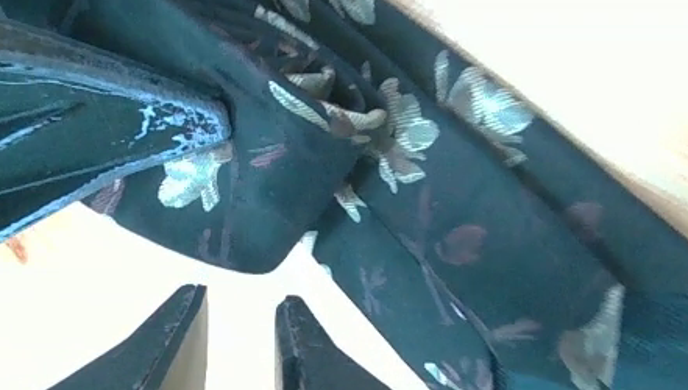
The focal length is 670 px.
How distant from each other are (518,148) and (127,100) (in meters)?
0.091

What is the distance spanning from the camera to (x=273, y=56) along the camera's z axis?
16.3 centimetres

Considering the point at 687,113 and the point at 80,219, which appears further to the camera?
the point at 80,219

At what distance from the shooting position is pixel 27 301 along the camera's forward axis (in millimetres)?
308

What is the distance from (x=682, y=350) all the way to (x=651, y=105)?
5.1 cm

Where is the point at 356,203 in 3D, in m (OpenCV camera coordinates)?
(0.003, 0.002, 0.184)

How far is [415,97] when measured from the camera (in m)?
0.167

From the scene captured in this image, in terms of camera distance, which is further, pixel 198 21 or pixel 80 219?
pixel 80 219

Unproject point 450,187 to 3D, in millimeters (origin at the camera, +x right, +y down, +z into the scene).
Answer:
(25, -2, 167)

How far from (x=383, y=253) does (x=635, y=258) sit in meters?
0.063

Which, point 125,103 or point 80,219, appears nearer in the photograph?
point 125,103

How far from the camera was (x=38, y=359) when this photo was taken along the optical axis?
1.045 ft

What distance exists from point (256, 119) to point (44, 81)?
4.6 cm

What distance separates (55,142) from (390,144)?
81mm

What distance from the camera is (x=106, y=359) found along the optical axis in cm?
9.7

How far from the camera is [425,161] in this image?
16.9cm

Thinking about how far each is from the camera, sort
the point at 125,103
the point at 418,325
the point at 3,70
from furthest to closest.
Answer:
the point at 418,325, the point at 125,103, the point at 3,70

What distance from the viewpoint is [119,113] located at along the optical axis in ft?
0.475

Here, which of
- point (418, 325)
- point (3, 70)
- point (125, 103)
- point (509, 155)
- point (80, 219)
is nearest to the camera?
point (3, 70)

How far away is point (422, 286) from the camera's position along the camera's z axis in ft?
0.591

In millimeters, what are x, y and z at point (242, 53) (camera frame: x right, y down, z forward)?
(-22, -30, 141)

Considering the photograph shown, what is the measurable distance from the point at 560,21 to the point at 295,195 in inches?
2.82

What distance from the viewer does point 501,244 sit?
0.162 m
